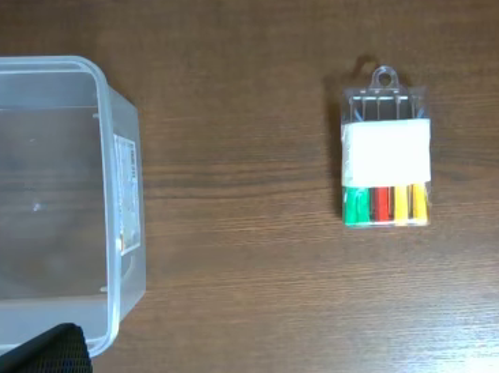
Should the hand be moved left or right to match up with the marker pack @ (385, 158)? Right!
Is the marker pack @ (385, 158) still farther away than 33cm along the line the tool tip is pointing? no
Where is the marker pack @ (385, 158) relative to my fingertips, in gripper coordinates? Right: 6.8cm / down: 5.2cm / forward: 24.8cm
